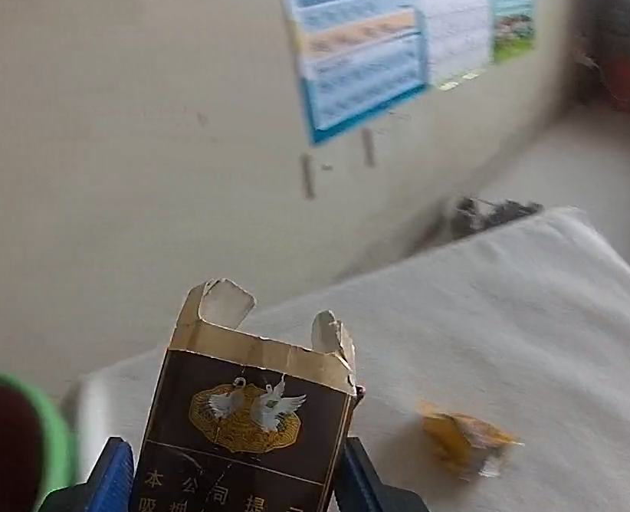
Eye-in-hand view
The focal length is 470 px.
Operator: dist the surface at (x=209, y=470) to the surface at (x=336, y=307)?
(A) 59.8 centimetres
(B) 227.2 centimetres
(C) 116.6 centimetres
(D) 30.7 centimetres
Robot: (D) 30.7 centimetres
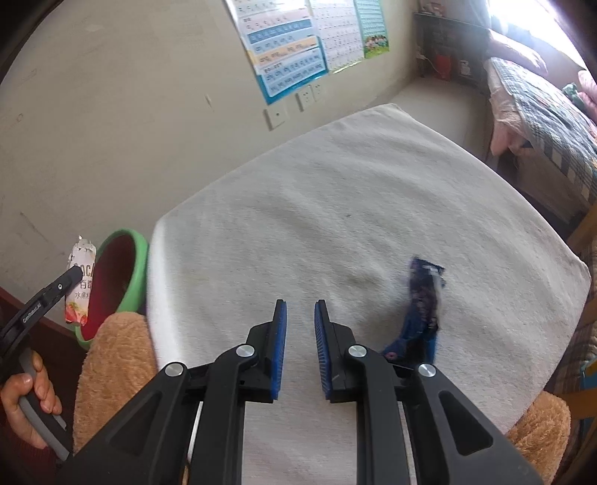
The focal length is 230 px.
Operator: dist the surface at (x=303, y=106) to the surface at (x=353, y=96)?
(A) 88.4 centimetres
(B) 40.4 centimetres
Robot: (B) 40.4 centimetres
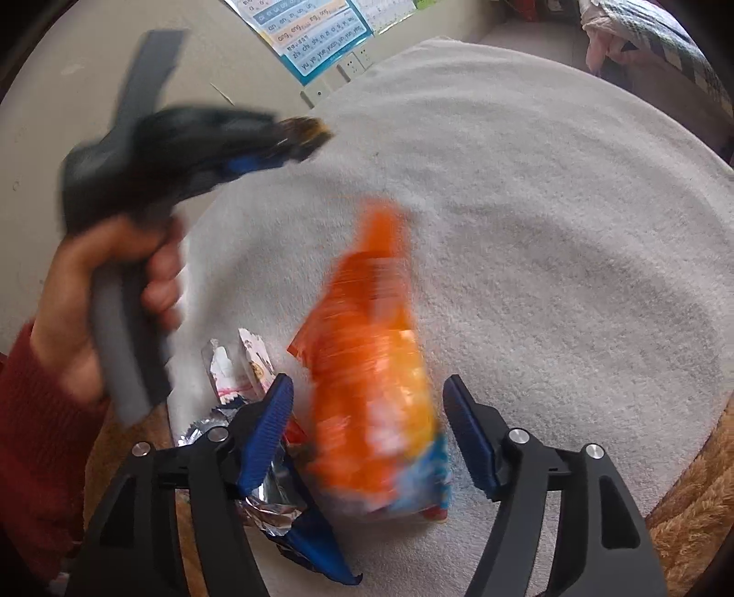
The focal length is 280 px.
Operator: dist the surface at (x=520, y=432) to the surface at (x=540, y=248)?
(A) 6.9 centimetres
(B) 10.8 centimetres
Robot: (B) 10.8 centimetres
